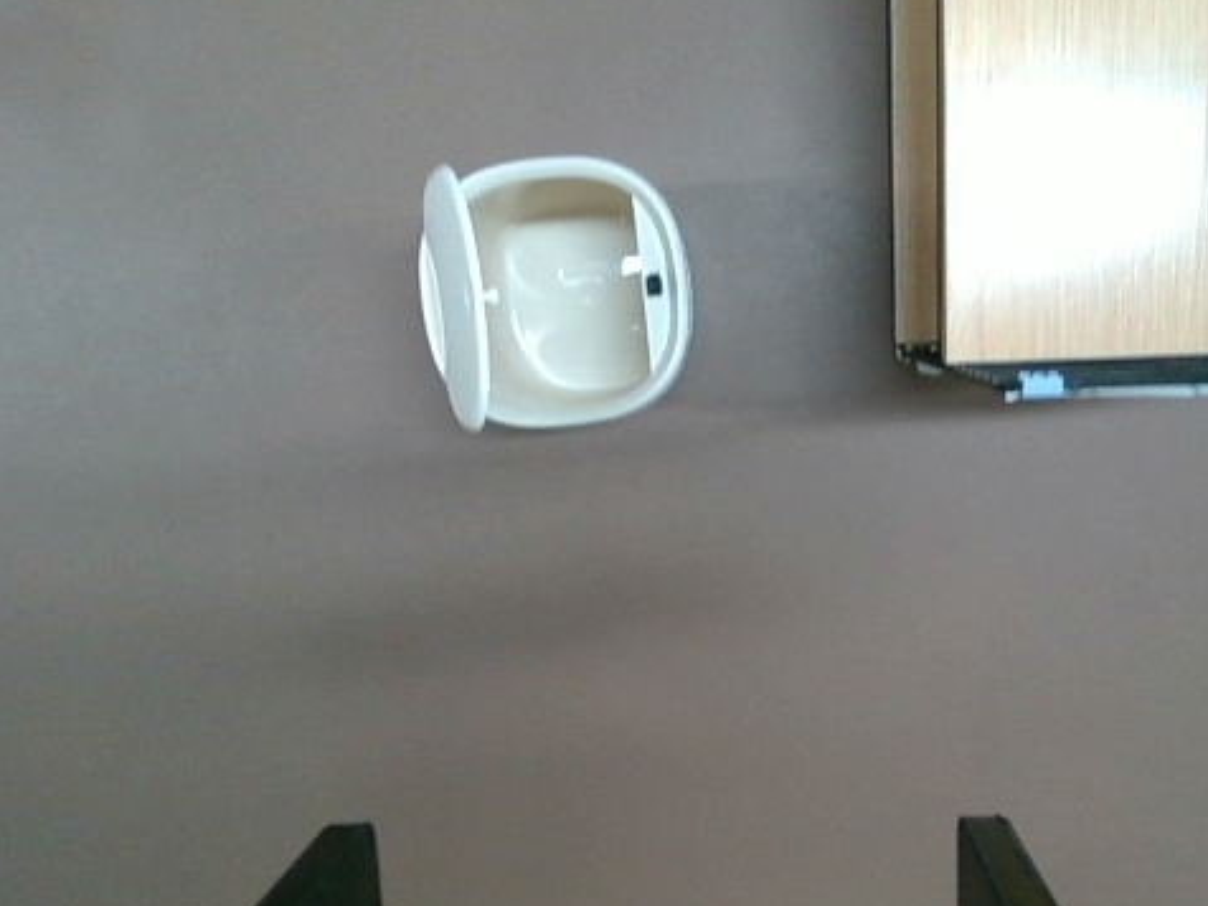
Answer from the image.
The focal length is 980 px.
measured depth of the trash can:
60.1 centimeters.
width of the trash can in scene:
14.4 centimeters.
